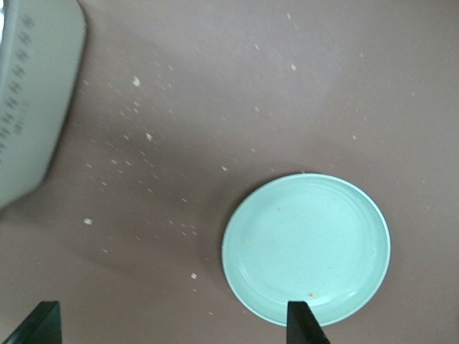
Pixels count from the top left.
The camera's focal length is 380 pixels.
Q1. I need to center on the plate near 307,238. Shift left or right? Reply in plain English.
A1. Right, that's it.

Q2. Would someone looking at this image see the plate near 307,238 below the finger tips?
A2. No.

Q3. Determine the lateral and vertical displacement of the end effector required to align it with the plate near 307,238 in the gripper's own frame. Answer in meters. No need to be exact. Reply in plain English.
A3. Move 0.14 m right and 0.06 m down.

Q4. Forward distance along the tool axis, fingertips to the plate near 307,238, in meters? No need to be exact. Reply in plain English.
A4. About 0.30 m.

